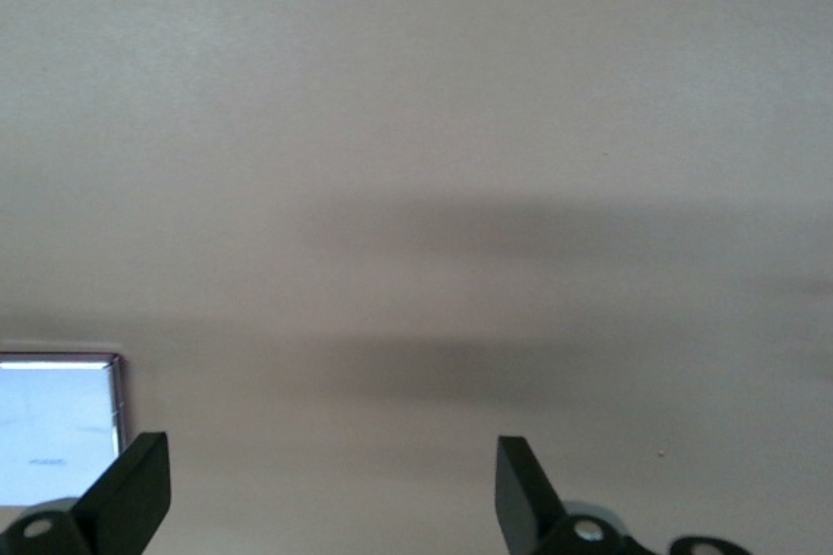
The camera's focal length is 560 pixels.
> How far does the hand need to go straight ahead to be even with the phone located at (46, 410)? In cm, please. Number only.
13.2
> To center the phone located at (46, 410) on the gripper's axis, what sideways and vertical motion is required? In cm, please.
left: 16.5, then down: 4.4
